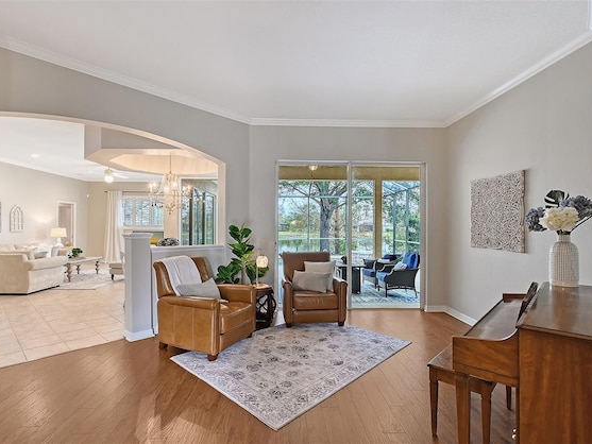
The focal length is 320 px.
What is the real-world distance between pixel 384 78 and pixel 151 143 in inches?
134

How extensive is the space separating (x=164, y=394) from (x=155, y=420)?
350mm

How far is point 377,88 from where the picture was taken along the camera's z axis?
3944mm

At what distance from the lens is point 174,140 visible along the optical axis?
411 centimetres

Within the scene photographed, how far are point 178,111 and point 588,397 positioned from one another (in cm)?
446

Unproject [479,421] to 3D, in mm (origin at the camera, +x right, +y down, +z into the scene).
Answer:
(1285, 1398, 2321)

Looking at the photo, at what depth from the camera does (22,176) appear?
27.1 feet

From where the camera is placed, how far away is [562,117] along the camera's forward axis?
3224mm

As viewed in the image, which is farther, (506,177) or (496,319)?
(506,177)

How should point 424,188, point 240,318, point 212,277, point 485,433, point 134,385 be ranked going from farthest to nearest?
point 424,188, point 212,277, point 240,318, point 134,385, point 485,433

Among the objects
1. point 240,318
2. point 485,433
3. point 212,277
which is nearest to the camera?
point 485,433

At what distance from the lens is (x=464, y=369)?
168 centimetres

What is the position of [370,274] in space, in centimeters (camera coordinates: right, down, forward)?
(136, 97, 599)

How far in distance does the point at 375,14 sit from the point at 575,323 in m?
2.38

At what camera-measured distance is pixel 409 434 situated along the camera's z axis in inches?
84.3

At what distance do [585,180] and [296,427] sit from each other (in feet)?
10.5

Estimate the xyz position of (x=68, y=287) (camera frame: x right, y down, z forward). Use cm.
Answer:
(-493, 142, 675)

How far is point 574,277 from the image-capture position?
2227 millimetres

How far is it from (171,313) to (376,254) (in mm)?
3645

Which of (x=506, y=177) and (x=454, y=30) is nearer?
(x=454, y=30)

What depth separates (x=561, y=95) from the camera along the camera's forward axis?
3.24m

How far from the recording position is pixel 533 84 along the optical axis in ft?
11.7

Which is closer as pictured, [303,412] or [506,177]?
[303,412]
